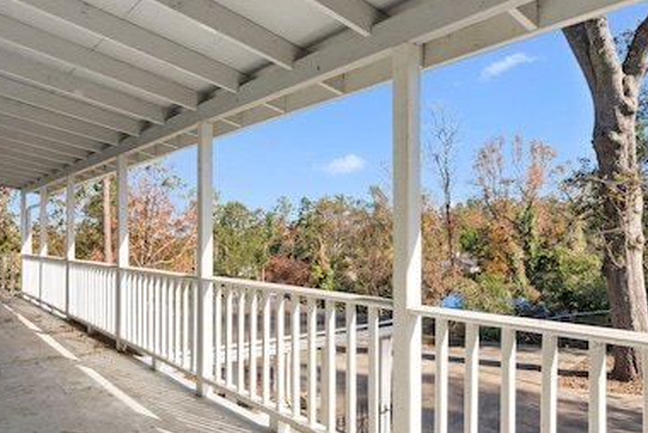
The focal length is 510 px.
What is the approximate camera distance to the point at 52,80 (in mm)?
4162

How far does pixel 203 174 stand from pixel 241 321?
1.35m

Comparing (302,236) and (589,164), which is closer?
(589,164)

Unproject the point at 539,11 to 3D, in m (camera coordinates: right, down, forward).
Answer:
(0.95, -0.90, 2.36)

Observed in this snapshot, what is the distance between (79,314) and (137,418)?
4.30 meters

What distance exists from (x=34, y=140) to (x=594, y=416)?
6601 mm

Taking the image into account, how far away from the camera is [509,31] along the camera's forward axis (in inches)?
96.6

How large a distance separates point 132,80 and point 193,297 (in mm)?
1824

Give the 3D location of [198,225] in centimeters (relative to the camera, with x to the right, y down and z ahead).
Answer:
(-108, 9, 435)

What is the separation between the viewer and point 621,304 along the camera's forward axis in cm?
768

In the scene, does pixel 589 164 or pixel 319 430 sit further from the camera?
pixel 589 164

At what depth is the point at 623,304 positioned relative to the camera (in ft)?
25.2

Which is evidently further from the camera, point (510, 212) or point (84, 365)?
point (510, 212)

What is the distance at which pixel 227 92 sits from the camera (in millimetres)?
3936

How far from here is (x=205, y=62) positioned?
359 centimetres

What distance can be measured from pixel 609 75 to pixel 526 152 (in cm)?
814

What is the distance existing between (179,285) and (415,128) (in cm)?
294

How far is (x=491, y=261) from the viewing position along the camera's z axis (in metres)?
14.2

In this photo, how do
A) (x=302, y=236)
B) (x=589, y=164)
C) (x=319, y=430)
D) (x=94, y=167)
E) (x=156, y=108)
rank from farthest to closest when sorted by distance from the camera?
1. (x=302, y=236)
2. (x=589, y=164)
3. (x=94, y=167)
4. (x=156, y=108)
5. (x=319, y=430)

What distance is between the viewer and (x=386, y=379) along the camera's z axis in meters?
4.17

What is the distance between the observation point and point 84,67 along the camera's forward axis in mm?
3684

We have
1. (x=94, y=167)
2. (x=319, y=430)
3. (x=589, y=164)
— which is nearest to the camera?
(x=319, y=430)

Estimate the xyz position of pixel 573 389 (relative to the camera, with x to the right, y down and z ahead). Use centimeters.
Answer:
(361, 252, 743)
